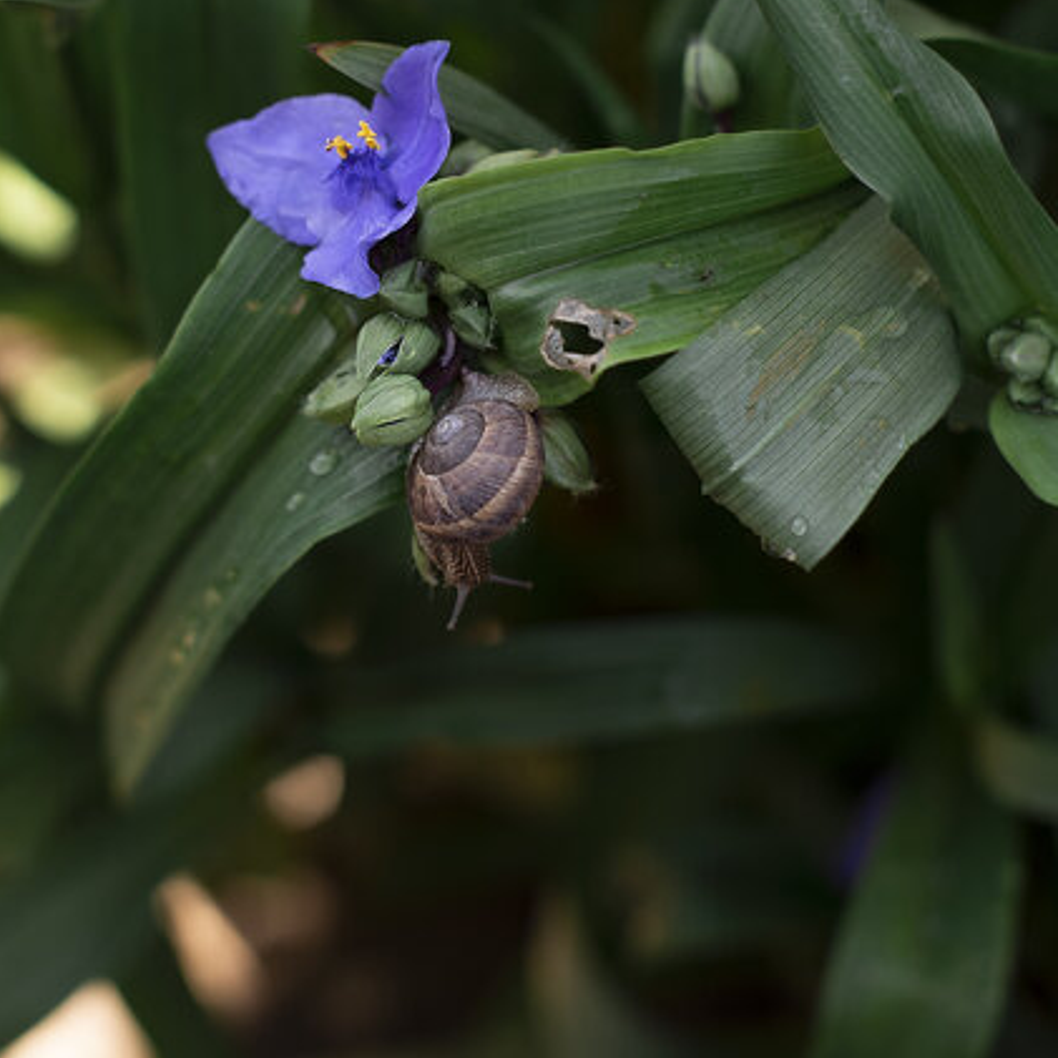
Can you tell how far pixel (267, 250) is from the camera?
Approx. 28.6 centimeters

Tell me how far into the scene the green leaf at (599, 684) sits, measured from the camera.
Approx. 38.4 centimeters

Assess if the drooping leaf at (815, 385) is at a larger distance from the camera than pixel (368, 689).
No

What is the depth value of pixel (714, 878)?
Approx. 43.7 centimeters

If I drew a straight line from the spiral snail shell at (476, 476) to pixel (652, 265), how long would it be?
Approx. 3.9 centimeters

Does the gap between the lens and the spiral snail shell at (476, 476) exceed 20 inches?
No

